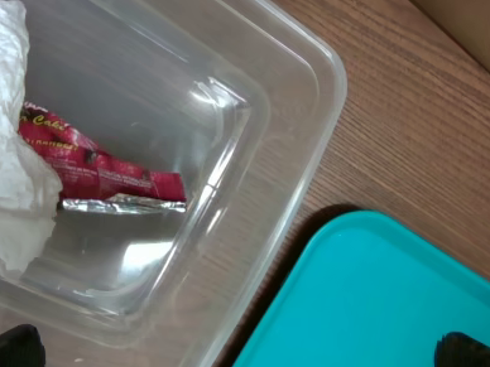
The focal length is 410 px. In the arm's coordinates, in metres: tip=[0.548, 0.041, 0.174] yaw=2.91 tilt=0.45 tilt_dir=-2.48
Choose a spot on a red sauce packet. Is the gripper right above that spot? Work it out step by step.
Red sauce packet: at (109, 187)
Spot straight below the gripper: (159, 226)
Error right in the picture ≈ -0.029 m
Error up in the picture ≈ 0.028 m
Picture right, in the arm's axes = (cos(yaw), sin(yaw)) = (cos(2.91), sin(2.91)) = (-0.973, 0.230)
Picture up, in the arm's axes = (-sin(yaw), cos(yaw)) = (-0.230, -0.973)
Move = error right * picture right + error up * picture up = -0.029 * (-0.973, 0.230) + 0.028 * (-0.230, -0.973) = (0.022, -0.034) m
Goal = tip + move = (0.548, 0.041) + (0.022, -0.034) = (0.570, 0.007) m
Distance to move = sqrt(0.022^2 + (-0.034)^2) = 0.040 m
Lined up (within 0.02 m)? 0.040 >= 0.02, so no
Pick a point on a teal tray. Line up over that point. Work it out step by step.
Teal tray: at (334, 366)
Spot straight below the gripper: (159, 226)
Error right in the picture ≈ 0.129 m
Error up in the picture ≈ -0.112 m
Picture right, in the arm's axes = (cos(yaw), sin(yaw)) = (cos(2.91), sin(2.91)) = (-0.973, 0.230)
Picture up, in the arm's axes = (-sin(yaw), cos(yaw)) = (-0.230, -0.973)
Move = error right * picture right + error up * picture up = 0.129 * (-0.973, 0.230) + (-0.112) * (-0.230, -0.973) = (-0.100, 0.139) m
Goal = tip + move = (0.548, 0.041) + (-0.100, 0.139) = (0.448, 0.180) m
Distance to move = sqrt((-0.100)^2 + 0.139^2) = 0.171 m
Lined up already (within 0.02 m)? 0.171 >= 0.02, so no
